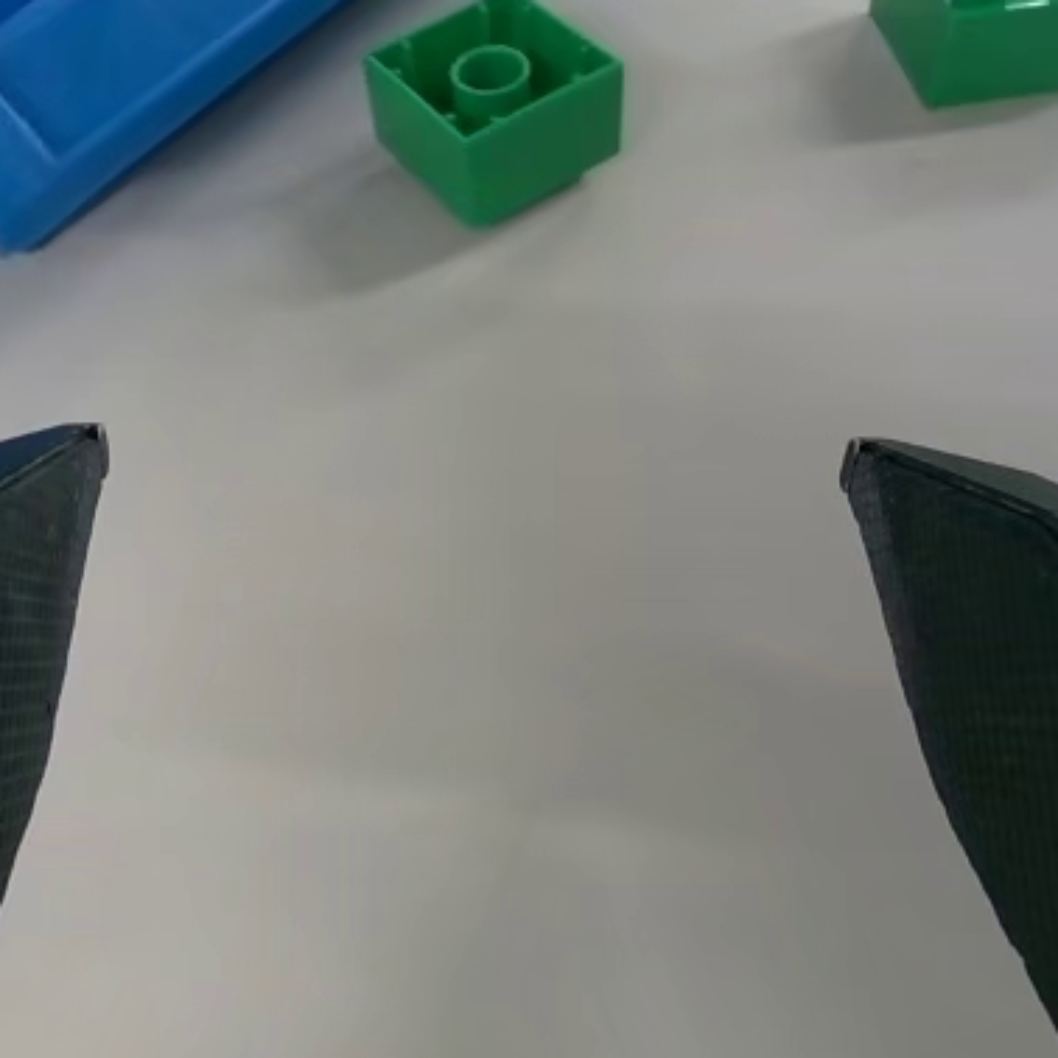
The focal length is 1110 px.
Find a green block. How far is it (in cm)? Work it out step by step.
Location: (496, 102)
Edges: (397, 156), (605, 52)
Apparent size = √((605 − 397)² + (156 − 52)²) = 233 px
Physical size ≈ 4.0 cm
Depth = focal length × physical size ÷ apparent size = 1110 × 4.0 ÷ 233 = 19.1 cm
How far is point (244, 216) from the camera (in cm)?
20.0
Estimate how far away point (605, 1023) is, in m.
0.10
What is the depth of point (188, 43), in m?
0.19
